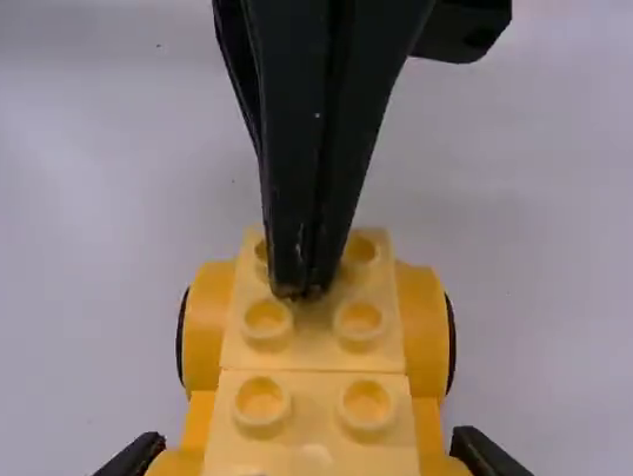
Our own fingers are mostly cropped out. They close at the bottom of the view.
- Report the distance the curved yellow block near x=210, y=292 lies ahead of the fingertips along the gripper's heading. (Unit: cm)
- 1.6 cm.
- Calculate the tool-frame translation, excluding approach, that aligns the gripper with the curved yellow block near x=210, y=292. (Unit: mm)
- Left: 22 mm and up: 30 mm.
